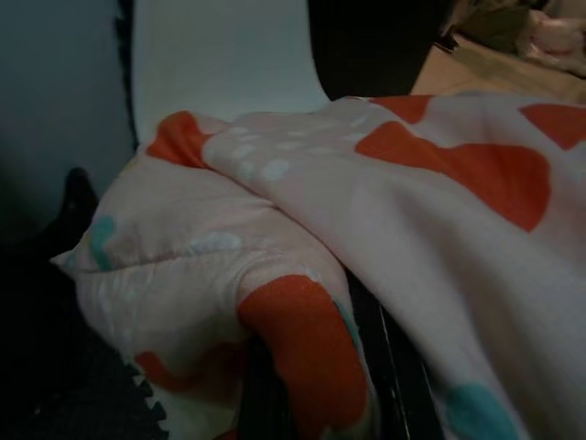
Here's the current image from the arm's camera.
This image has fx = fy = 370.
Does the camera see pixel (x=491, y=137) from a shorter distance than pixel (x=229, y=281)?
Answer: no
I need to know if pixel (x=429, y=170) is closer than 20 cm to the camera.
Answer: yes
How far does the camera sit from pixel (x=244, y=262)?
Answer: 7.4 cm
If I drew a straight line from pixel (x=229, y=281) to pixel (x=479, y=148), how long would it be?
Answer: 8.7 cm
